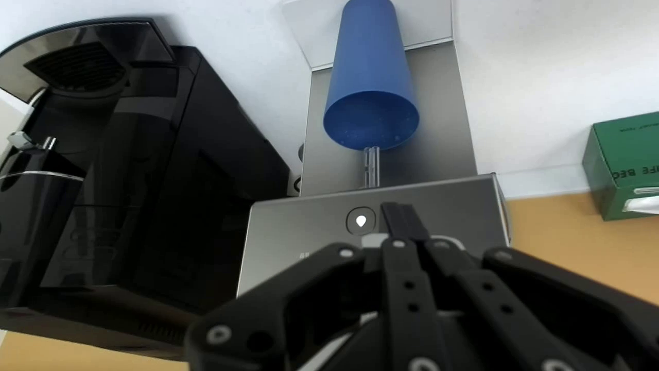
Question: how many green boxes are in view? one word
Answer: One

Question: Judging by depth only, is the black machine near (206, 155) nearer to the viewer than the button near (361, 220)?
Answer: no

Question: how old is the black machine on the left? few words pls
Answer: Can't tell from the photo

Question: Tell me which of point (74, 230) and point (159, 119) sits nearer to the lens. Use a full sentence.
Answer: Of the two, point (74, 230) and point (159, 119), the one nearest the camera is point (74, 230).

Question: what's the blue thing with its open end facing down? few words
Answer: A blue cup

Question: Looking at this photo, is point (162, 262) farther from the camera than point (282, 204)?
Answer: yes

